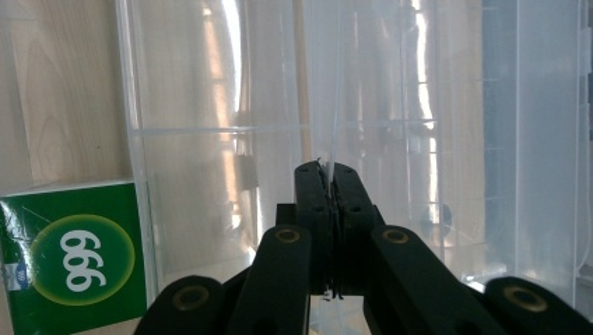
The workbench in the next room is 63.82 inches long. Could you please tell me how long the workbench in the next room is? 63.82 inches
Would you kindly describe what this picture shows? A black gripper is positioned over clear plastic containers, with a green box beside them on a light wood-grain surface.
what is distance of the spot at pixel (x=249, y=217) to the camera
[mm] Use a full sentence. From the lens, the spot at pixel (x=249, y=217) is about 286 millimeters away.
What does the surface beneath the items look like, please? It is a light surface with a wood-grain look.
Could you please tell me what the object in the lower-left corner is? A green box
